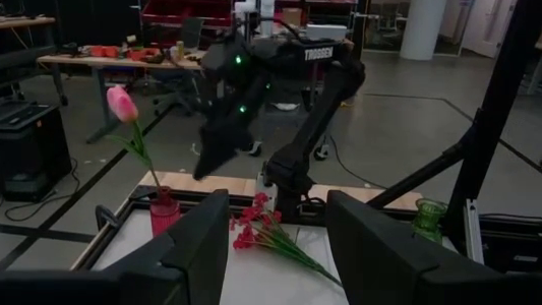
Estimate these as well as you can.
the point at 381,73 camera range:
5.54 metres
the point at 196,60-the point at 376,81 closer to camera:
the point at 196,60
the point at 495,172 depth:
2.89 metres
distant one of the point at 183,20, the point at 164,67:
the point at 183,20
range to the point at 491,51:
5.59 metres
distance from the point at 495,172 to the point at 196,60:
2.73 metres
